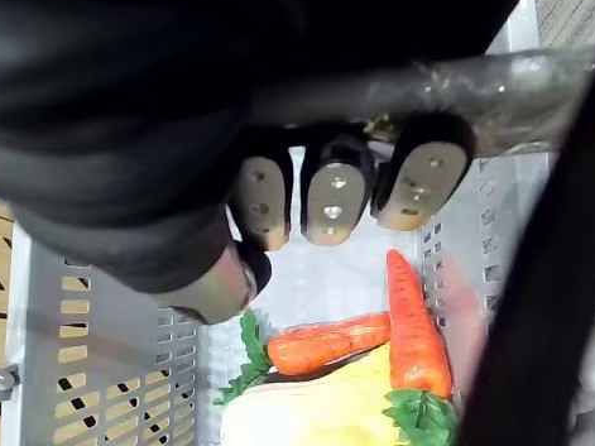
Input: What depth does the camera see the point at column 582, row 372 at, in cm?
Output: 10.8
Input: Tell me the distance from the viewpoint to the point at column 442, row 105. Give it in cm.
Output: 7.8
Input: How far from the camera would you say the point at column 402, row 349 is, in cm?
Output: 24.9
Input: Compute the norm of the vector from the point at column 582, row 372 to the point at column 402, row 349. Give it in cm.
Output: 14.7
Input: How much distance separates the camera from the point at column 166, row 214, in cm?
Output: 5.9
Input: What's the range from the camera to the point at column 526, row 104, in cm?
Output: 7.9
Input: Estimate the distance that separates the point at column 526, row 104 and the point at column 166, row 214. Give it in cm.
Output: 7.0
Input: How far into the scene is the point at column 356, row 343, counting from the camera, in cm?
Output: 29.6
